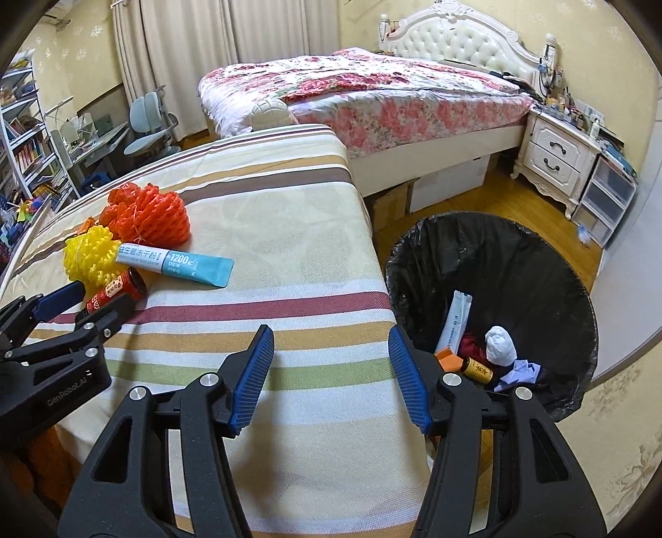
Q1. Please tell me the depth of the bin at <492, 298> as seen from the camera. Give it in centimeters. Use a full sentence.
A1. The distance between the lens and the bin at <492, 298> is 30.2 cm.

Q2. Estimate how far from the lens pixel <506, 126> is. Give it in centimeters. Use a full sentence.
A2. The z-distance from the camera to pixel <506, 126> is 100.2 cm.

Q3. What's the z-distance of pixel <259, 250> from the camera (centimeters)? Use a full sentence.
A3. Pixel <259, 250> appears at a camera distance of 17.4 cm.

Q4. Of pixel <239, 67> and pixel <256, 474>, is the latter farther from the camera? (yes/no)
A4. No.

